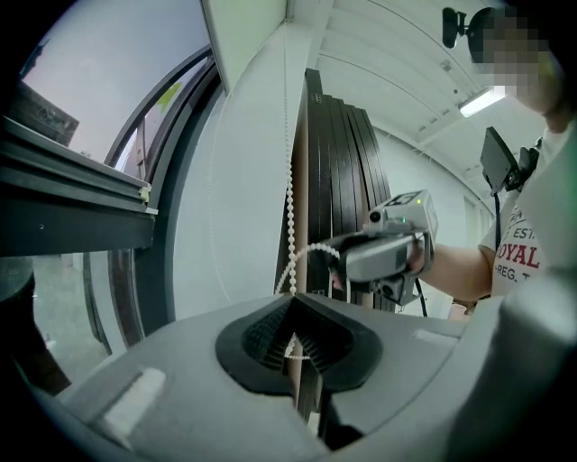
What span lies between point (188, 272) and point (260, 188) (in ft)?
0.847

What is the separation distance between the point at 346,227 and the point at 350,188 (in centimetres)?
15.6

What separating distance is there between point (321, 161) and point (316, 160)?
0.014m

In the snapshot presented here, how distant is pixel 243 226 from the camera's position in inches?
11.22

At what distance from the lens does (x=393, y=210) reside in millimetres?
155

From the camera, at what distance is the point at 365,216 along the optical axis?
1.613 feet

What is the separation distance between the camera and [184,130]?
0.241m

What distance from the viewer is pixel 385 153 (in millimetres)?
1527

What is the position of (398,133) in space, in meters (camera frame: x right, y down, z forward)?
(1.604, -1.400, 1.427)

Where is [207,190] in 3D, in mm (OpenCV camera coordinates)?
(-188, -88, 279)

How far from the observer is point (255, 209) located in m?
0.289

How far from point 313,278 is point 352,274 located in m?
0.250

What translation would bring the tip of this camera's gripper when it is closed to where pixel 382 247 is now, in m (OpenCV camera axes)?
(0.086, -0.035, 0.011)

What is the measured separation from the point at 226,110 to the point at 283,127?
17.6 centimetres

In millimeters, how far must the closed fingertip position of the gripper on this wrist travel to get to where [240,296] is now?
227

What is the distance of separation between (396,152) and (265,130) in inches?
88.25

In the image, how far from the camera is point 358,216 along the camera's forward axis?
48.6cm

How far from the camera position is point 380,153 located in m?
0.512

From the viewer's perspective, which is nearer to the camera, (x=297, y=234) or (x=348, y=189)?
(x=297, y=234)

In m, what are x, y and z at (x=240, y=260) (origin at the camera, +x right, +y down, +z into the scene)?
(-0.107, 0.068, 0.281)

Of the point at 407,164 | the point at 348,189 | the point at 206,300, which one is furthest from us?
the point at 407,164

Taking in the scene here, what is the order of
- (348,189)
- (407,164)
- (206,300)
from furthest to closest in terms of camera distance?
(407,164) > (348,189) > (206,300)

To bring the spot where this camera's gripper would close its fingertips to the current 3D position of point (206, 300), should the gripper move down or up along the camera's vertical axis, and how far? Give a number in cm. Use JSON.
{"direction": "down", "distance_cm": 11.3}

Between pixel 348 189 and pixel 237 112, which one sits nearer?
pixel 237 112

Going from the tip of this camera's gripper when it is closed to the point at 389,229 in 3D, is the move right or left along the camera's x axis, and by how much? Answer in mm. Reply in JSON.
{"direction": "right", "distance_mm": 121}

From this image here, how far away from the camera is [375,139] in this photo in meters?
0.518
